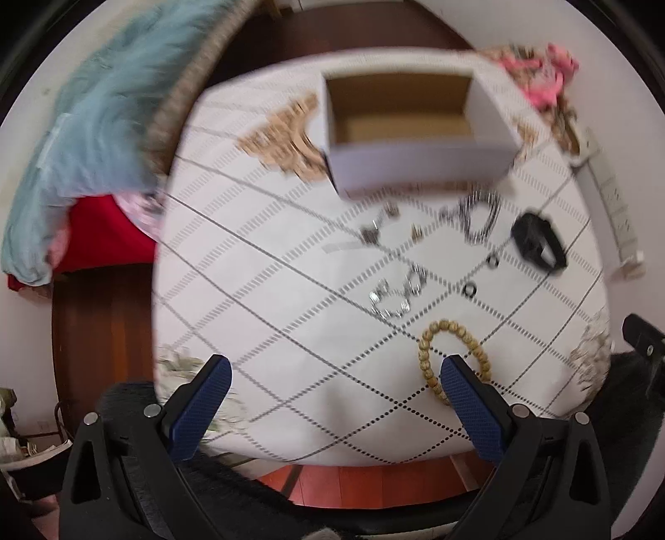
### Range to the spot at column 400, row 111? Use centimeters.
24.9

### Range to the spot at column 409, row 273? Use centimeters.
22.1

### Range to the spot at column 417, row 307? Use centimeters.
21.4

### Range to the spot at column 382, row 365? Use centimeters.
21.0

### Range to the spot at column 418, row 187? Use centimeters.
23.2

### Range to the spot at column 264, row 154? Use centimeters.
27.4

